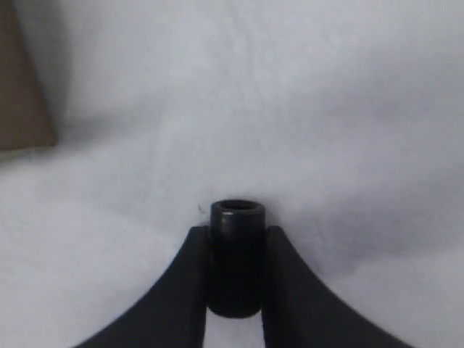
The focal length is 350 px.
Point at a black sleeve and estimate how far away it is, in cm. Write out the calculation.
Position in the image: (237, 275)
Endpoints: (234, 318), (238, 199)
Size in the image = √((238 − 234)² + (318 − 199)²) = 119 px
Physical size ≈ 3.6 cm
Depth = focal length × physical size / size in the image = 350 × 3.6 / 119 = 10.6 cm
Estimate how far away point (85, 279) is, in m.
0.13
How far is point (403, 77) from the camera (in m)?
0.12
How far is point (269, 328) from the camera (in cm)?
9.2
